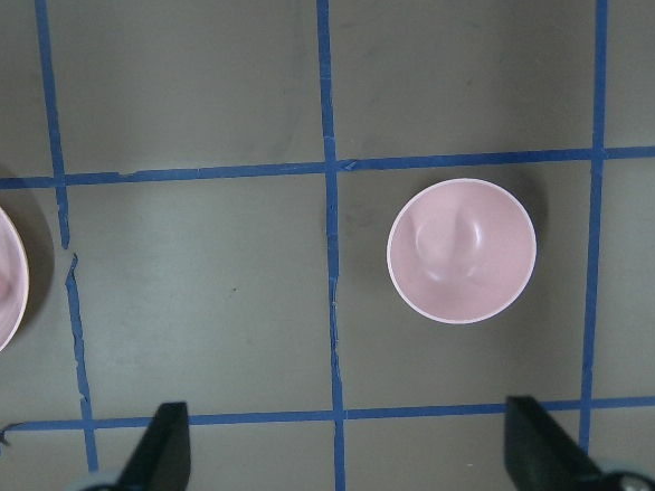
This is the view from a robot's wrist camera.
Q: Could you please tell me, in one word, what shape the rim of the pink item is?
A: Round
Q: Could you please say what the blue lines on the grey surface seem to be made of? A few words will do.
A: Strips of adhesive tape
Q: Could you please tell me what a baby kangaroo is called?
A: A baby kangaroo is called a joey.
Q: How far forward along the approach axis does the bowl at (462,252) sit relative to the gripper's fingertips, in centimetres?
A: 30.7
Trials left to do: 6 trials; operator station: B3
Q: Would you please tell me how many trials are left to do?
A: There are 6 trials left to do.
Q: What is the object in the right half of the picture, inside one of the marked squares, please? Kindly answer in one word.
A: Bowl
Q: Vertical offset of the bowl at (462,252) w.r.t. gripper axis, tool frame. I need it in centimetres.
A: up 0.1
